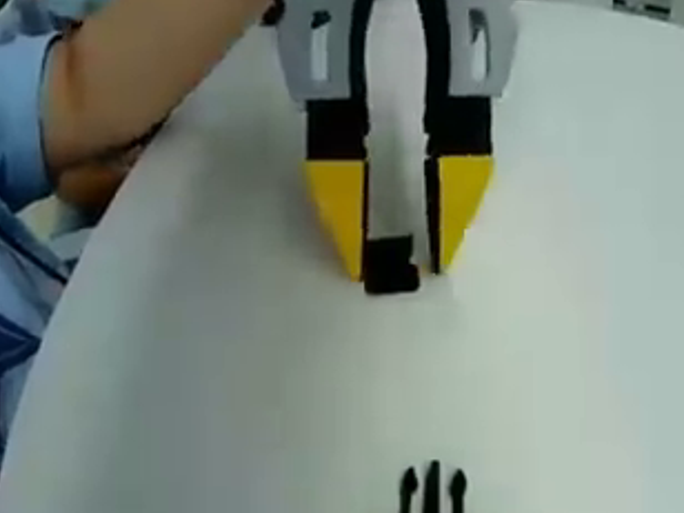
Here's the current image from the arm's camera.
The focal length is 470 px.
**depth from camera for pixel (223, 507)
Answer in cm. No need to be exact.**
13 cm

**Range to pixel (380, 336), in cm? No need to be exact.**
17 cm

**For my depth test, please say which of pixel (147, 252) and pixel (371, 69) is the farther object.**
pixel (371, 69)

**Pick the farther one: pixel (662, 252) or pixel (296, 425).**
pixel (662, 252)

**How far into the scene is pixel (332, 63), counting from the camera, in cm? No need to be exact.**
15 cm

